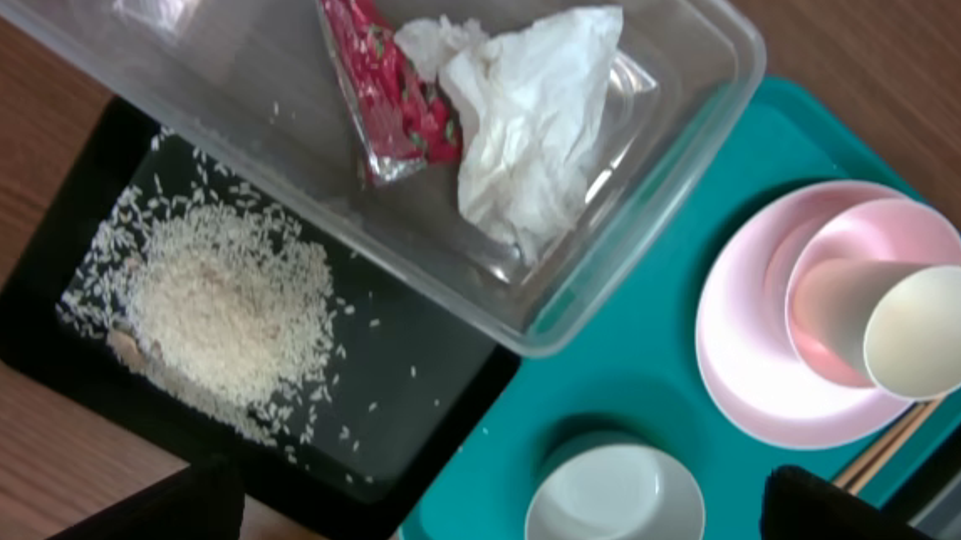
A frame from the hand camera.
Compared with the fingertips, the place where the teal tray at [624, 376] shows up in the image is higher.
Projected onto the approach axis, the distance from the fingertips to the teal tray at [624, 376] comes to 25.0 centimeters.
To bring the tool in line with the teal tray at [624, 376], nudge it right.
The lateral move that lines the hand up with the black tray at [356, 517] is 10.6 centimeters to the left.
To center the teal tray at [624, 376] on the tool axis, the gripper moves 8.4 centimeters to the right and 15.0 centimeters down.
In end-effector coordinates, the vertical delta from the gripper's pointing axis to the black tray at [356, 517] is 24.0 centimeters down.
